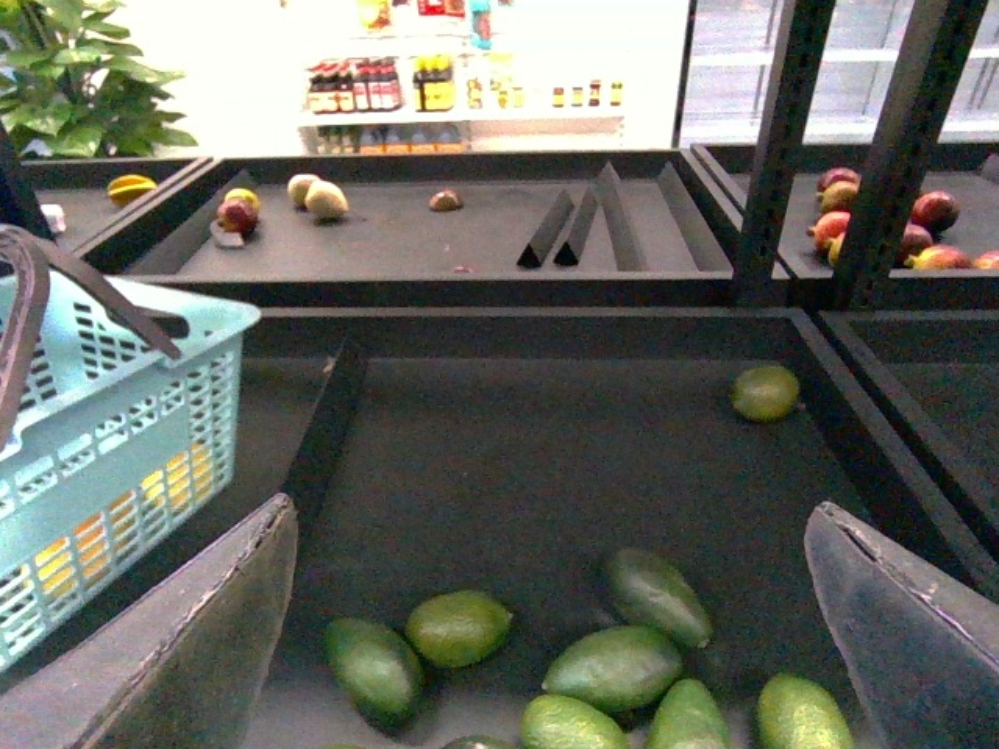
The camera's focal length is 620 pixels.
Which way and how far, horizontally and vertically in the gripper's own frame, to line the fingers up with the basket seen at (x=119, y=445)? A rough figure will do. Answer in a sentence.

Go 28 centimetres to the left and 19 centimetres down.

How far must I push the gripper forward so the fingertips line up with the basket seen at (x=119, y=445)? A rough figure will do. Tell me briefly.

Approx. 28 centimetres.

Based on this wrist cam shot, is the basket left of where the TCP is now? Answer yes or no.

yes

